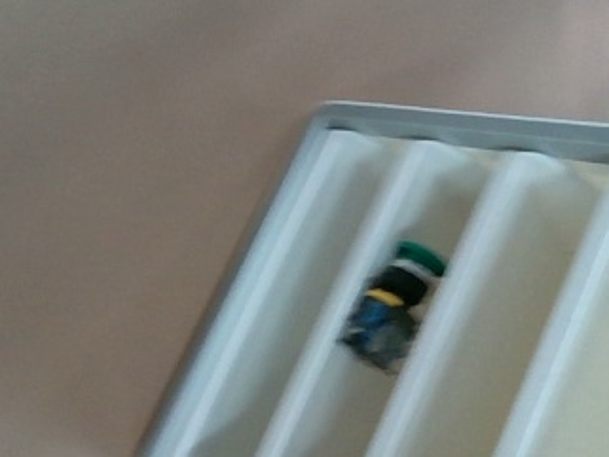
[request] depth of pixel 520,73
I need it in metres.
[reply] around 0.737 meters
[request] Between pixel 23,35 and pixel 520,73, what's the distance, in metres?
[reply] around 0.516 meters
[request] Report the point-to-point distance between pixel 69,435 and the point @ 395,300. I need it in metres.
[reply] around 0.210 meters
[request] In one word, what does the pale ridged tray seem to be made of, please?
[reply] Plastic
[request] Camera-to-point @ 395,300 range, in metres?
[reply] around 0.443 meters
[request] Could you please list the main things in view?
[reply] A ridged pale tray, a small multicoloured object, a brownish surface
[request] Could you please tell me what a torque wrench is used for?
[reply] Tightening fasteners to a set torque
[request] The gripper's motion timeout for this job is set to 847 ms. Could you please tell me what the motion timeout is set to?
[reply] The motion timeout is set to 847 ms.
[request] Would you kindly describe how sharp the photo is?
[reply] The photo is rather blurry and soft, with little fine detail.
